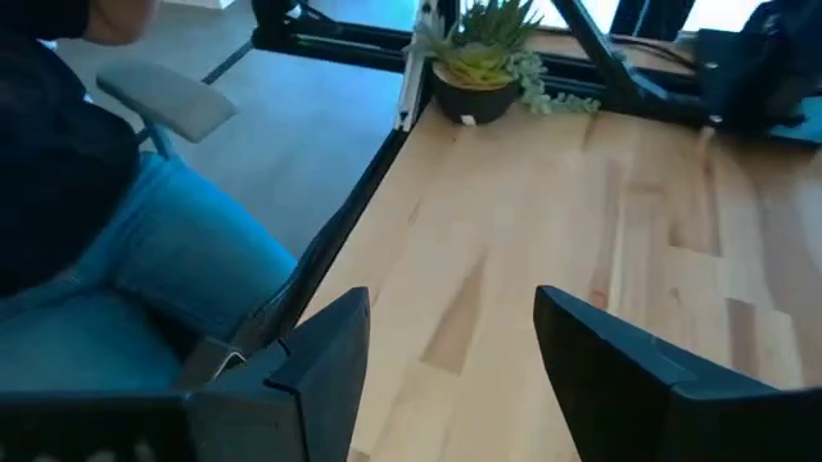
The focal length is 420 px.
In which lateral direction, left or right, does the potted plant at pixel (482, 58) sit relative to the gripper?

right

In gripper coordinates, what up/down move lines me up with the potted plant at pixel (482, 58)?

up 7.1 centimeters

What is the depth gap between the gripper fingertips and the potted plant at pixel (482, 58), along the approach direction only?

35.5 centimeters

